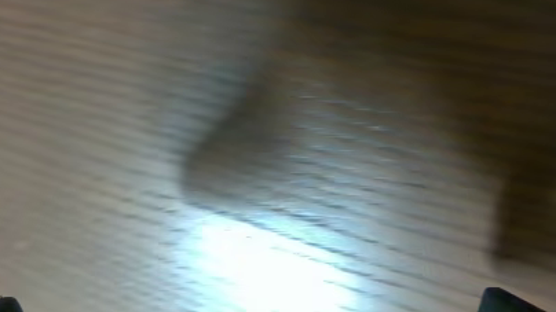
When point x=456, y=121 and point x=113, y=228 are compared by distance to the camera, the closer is point x=456, y=121.
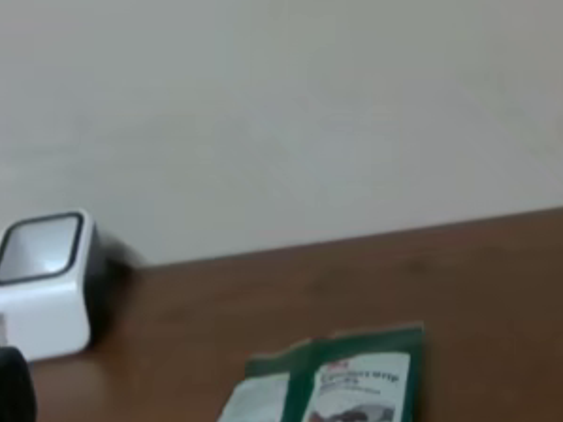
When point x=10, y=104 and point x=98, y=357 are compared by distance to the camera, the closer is point x=98, y=357.
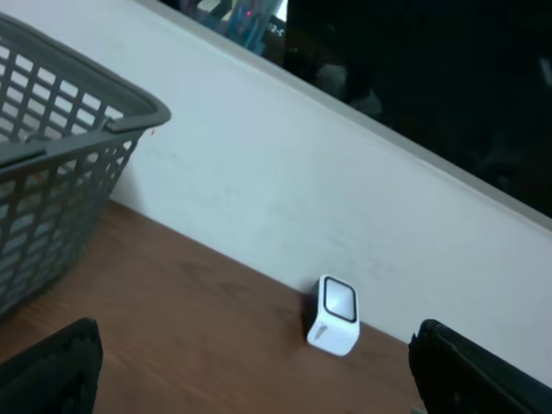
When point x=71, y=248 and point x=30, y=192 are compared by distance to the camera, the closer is point x=30, y=192.
